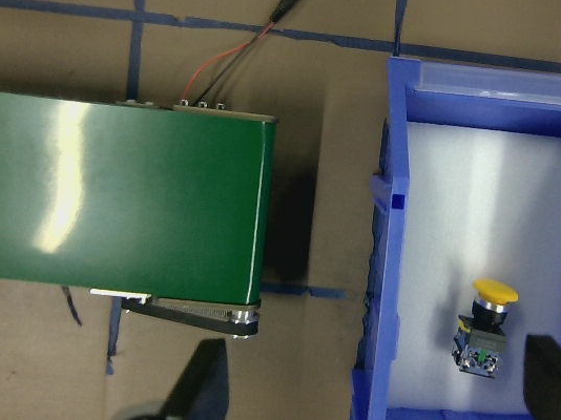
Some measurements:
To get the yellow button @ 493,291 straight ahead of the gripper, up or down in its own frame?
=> Move the gripper down.
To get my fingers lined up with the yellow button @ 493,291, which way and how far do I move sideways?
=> Best guess: 122 millimetres right.
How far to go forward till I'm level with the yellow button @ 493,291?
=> Something like 255 millimetres.
